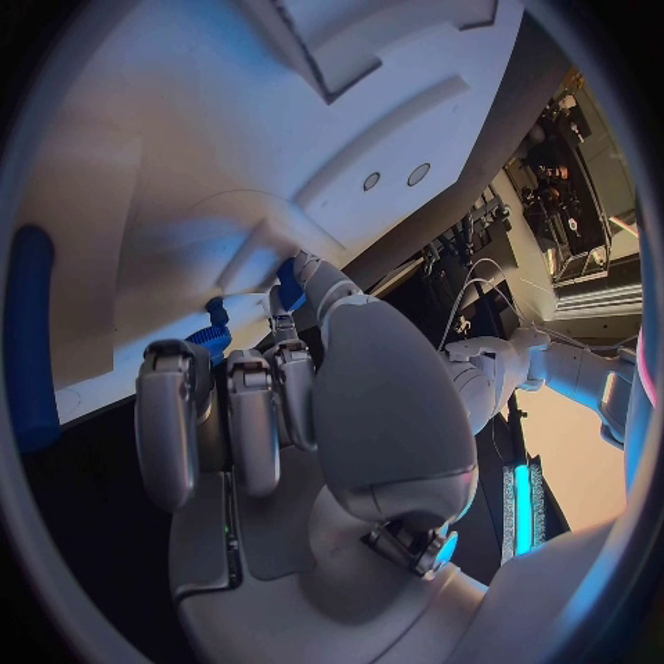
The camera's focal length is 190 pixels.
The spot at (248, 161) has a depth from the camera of 2.2 inches.
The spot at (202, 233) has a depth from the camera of 2.8 inches.
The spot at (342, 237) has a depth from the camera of 5.9 inches.
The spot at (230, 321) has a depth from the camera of 6.9 inches.
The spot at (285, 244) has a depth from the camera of 4.5 inches.
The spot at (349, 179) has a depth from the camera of 3.5 inches.
